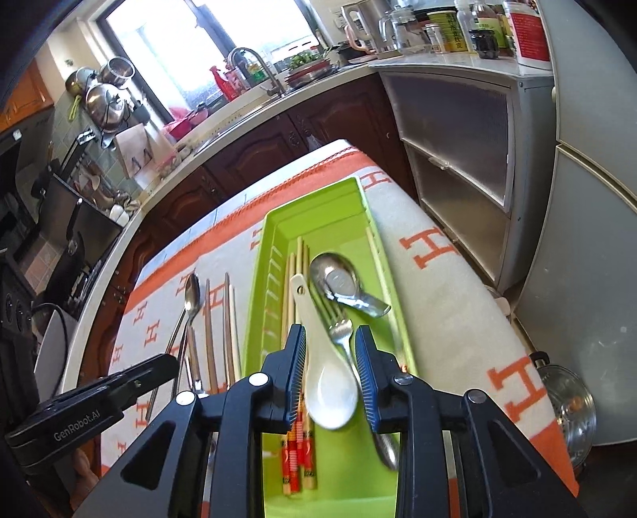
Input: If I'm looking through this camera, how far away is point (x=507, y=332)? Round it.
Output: 0.15 metres
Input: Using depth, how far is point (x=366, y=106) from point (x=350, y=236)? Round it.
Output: 0.80 metres
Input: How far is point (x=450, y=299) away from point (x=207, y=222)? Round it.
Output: 0.53 metres
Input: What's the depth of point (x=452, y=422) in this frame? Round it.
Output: 0.06 metres
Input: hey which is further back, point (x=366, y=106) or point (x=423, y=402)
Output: point (x=366, y=106)
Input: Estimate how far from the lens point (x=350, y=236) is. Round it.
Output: 0.28 metres
